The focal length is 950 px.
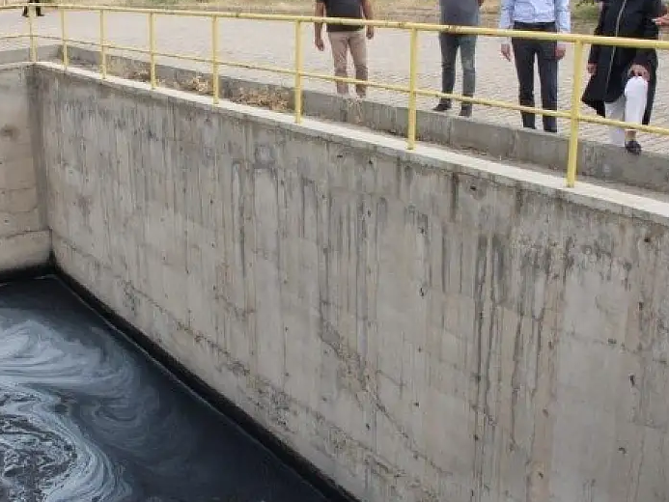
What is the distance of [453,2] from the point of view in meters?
8.78

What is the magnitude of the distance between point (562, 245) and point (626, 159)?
3.01 ft

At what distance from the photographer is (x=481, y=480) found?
6775mm

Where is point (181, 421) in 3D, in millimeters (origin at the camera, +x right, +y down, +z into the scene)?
(-1677, 1861, 10361)

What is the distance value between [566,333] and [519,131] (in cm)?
181

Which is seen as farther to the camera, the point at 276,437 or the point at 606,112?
the point at 276,437

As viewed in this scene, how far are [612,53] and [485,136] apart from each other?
4.10 ft

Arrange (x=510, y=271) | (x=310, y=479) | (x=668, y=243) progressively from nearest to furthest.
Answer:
(x=668, y=243)
(x=510, y=271)
(x=310, y=479)

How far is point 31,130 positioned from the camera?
1394cm

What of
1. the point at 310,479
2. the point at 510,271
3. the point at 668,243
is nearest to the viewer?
the point at 668,243

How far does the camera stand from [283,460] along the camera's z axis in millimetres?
9251

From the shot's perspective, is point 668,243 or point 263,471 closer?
point 668,243

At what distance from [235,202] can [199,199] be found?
29.7 inches

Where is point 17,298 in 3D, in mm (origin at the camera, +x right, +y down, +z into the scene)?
(-4671, 708, 13825)

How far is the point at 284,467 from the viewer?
9206mm

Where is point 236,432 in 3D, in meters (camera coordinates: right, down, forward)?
(-1.03, 1.90, 9.94)

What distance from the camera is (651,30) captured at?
6.61 metres

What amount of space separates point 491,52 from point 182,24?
1000cm

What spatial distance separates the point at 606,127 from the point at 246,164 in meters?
3.20

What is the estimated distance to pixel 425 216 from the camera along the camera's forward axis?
22.3 ft

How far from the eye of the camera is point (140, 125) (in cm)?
1084

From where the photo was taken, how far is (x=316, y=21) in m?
8.25

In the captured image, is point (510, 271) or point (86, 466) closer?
point (510, 271)
